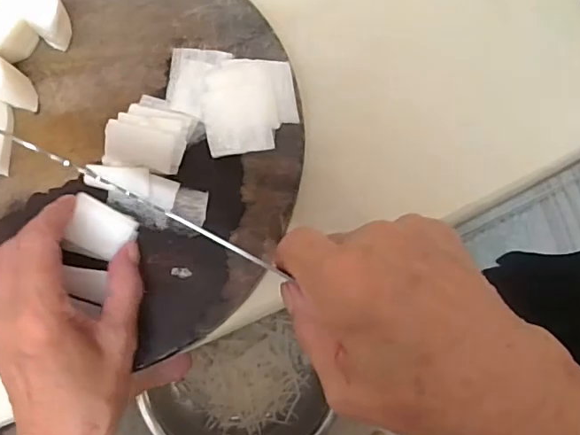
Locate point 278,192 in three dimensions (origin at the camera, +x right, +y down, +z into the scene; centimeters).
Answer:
(-0.7, -1.5, 32.0)

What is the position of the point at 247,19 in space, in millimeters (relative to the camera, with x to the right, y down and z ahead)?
(-21, -129, 341)

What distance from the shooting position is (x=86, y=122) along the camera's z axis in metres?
0.32

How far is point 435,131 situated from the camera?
379mm

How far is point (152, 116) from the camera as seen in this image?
0.31 meters

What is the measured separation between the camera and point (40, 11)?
29.1cm

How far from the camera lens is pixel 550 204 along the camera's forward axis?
2.858 feet

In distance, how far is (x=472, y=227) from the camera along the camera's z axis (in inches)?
33.08

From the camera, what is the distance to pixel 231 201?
0.32 m

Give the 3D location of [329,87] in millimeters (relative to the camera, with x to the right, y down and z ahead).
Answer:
(31, -90, 378)

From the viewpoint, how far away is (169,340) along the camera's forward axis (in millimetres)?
305

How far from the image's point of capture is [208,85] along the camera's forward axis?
0.31m
